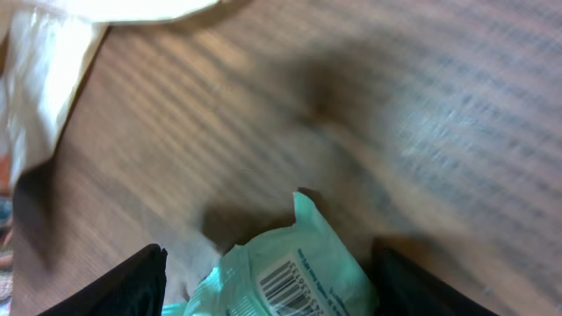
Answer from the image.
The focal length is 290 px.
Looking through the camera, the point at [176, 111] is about 11.0 cm away.
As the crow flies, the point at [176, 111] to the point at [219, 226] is 4.7 cm.
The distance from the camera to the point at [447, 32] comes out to 8.6 cm.
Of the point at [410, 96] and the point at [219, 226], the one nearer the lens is the point at [410, 96].
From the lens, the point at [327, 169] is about 9.8 cm away.
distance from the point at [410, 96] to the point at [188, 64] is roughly 7.9 cm
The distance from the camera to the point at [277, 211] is 10.4 cm.
